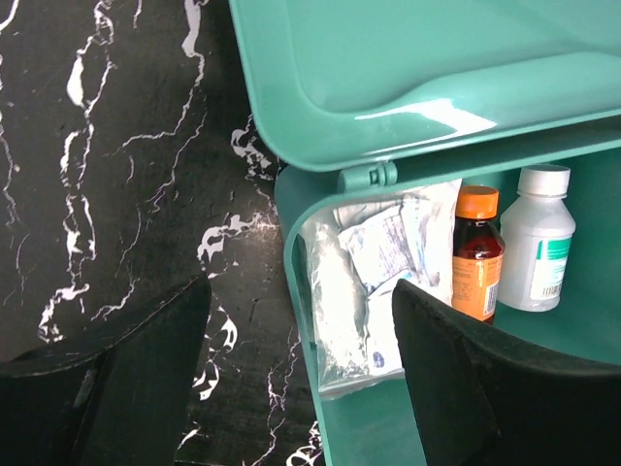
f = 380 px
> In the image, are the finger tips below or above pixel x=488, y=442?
The finger tips appear above pixel x=488, y=442 in the image.
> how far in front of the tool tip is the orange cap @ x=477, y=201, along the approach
About 9.2 centimetres, forward only.
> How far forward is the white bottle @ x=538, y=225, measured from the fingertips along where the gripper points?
8.6 centimetres from the fingertips.
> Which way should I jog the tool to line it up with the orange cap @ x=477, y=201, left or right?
right
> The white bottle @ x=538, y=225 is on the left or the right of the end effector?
right
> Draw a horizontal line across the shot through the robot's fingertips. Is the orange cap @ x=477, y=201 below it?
No.
